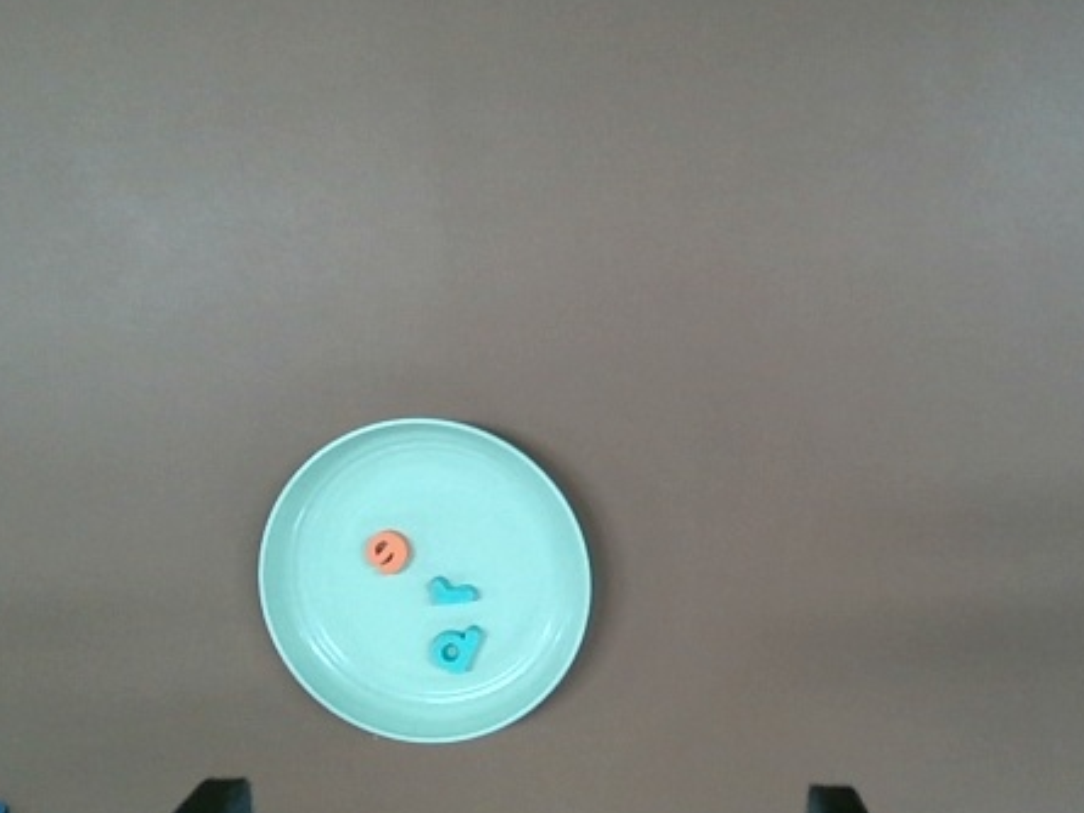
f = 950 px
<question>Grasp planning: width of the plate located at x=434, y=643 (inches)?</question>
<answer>Looks like 7.8 inches.</answer>
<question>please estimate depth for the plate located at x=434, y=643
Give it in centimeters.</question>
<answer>It's 58.1 centimeters away.</answer>
